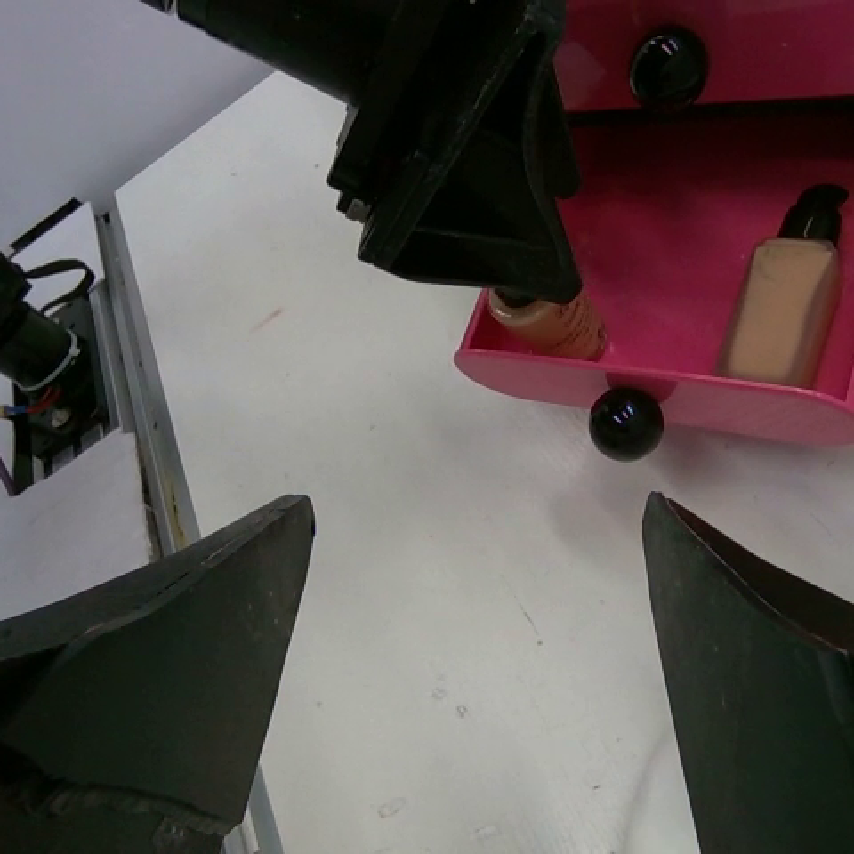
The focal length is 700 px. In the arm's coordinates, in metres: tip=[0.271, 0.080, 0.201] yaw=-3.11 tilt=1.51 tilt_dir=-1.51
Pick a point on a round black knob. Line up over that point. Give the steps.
Round black knob: at (625, 418)
Where the gripper would land: (648, 716)
Gap right in the image: about 0.017 m, ignoring height (the point only appears left of the landing spot because of the viewpoint)
Gap up in the image: about 0.093 m
Image right, in the arm's axes = (cos(yaw), sin(yaw)) = (cos(-3.11), sin(-3.11)) = (-1.000, -0.032)
Image up, in the arm's axes = (-sin(yaw), cos(yaw)) = (0.032, -1.000)
Move = gap right * image right + gap up * image up = 0.017 * (-1.000, -0.032) + 0.093 * (0.032, -1.000) = (-0.014, -0.094) m
Goal = tip + move = (0.271, 0.080) + (-0.014, -0.094) = (0.257, -0.014) m
Distance to move = sqrt((-0.014)^2 + (-0.094)^2) = 0.095 m
Lined up already (within 0.02 m)? 0.095 >= 0.02, so no
